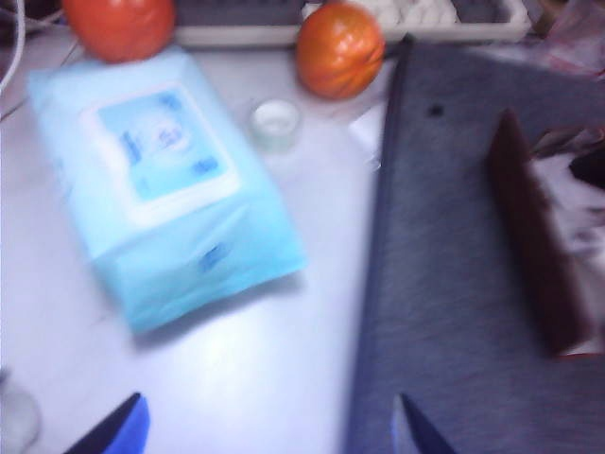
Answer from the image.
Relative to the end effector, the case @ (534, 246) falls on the right.
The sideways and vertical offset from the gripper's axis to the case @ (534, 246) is 0.154 m right and 0.068 m down.
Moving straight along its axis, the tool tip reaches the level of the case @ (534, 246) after 0.179 m.
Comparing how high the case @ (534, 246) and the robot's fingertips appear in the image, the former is higher.
